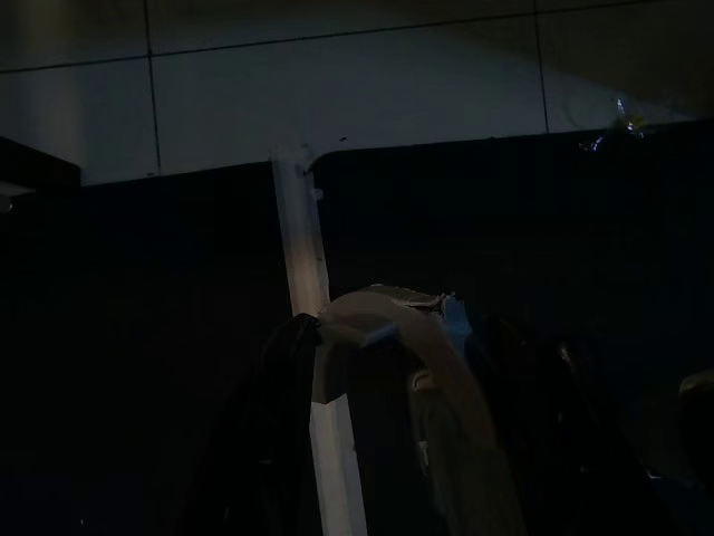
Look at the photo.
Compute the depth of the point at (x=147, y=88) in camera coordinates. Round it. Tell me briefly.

68 cm.

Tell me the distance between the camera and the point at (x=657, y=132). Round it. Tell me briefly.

Roughly 66 cm from the viewpoint.

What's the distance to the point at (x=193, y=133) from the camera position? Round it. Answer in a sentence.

The depth is 67 cm.

